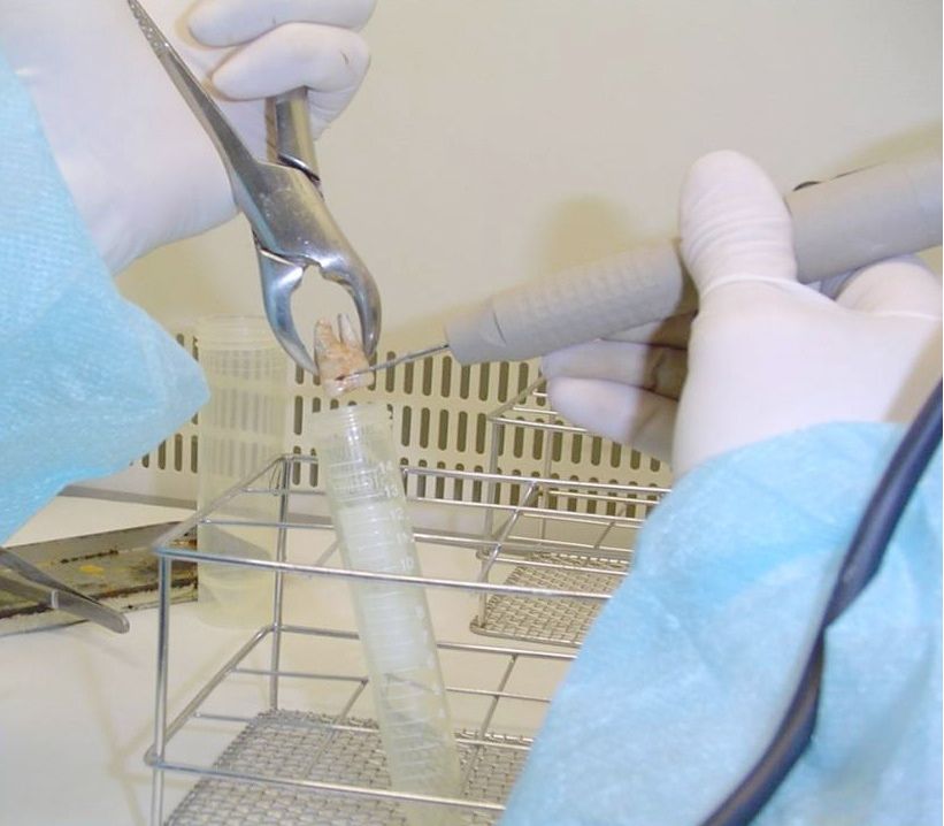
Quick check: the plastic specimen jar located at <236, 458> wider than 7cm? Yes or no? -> No
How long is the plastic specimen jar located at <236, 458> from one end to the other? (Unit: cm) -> Maybe 10.6cm.
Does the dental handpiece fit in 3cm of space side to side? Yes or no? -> Yes
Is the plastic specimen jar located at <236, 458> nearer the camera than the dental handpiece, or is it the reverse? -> Looks like the dental handpiece.
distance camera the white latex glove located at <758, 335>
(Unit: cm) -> I'd say 36.9cm.
